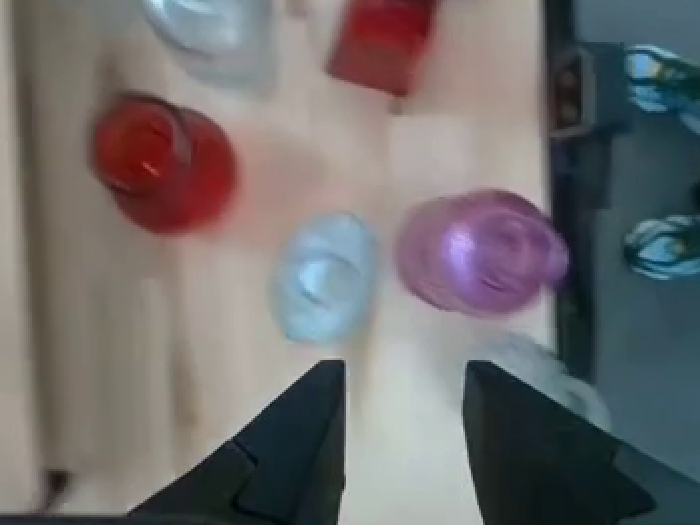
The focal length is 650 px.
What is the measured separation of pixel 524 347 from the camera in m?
0.355

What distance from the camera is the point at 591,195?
1.195ft

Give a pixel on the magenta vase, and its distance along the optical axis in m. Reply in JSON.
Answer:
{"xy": [480, 247], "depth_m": 0.282}

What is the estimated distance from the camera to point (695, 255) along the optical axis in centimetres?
120.2

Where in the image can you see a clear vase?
(325,277)

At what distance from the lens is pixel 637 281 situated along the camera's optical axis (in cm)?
127.7

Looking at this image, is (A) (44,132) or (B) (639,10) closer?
(A) (44,132)

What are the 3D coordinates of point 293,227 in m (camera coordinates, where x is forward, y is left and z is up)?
(0.377, 0.033, 0.020)

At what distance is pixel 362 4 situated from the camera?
0.304m

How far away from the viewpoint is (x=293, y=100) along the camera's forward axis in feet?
1.234

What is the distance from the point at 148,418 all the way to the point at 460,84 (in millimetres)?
268

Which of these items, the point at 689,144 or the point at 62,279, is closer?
the point at 62,279

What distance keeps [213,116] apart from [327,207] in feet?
0.273

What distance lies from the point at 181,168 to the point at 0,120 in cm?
11.3

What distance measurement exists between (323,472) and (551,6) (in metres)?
0.381

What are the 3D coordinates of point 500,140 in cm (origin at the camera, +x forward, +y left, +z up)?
(38.7, -9.0, 7.3)

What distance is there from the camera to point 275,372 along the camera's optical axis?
0.376 m

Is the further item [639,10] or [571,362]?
[639,10]

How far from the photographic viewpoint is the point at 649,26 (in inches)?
51.46
